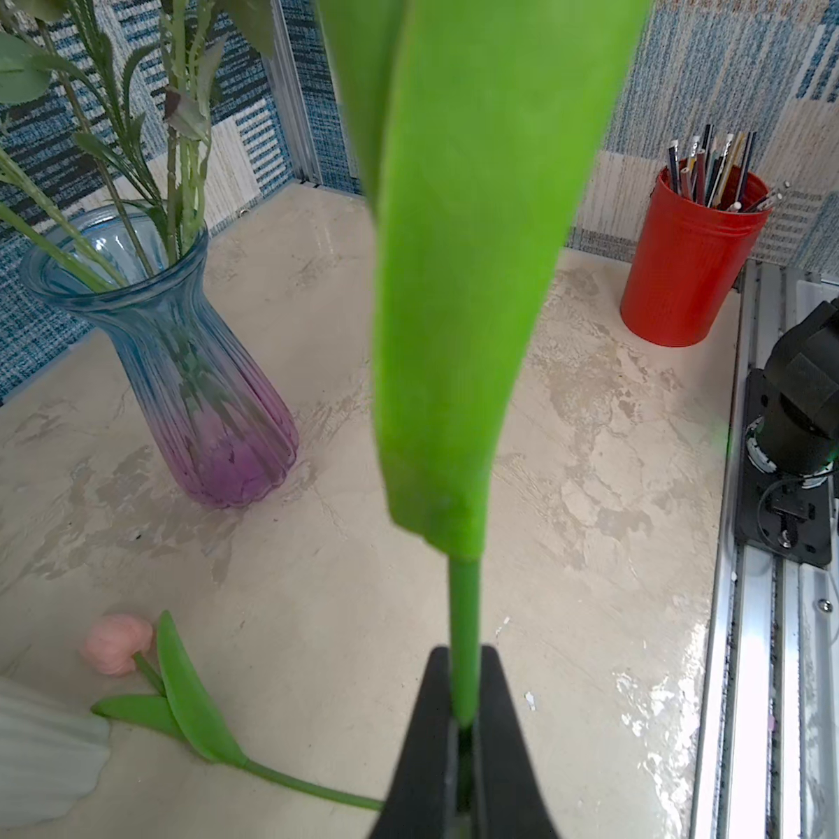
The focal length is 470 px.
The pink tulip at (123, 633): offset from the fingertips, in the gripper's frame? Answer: Left by 9.5 inches, down by 7.4 inches, forward by 6.3 inches.
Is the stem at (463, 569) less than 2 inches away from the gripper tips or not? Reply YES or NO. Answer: YES.
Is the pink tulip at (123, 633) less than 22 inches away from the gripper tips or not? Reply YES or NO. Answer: YES.
